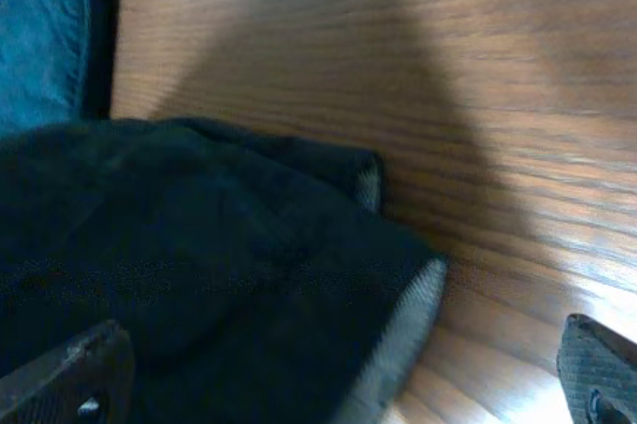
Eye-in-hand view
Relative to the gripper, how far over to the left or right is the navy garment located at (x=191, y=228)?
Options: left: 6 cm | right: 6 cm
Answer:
left: 6 cm
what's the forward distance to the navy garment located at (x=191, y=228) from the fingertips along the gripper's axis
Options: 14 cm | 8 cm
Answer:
8 cm
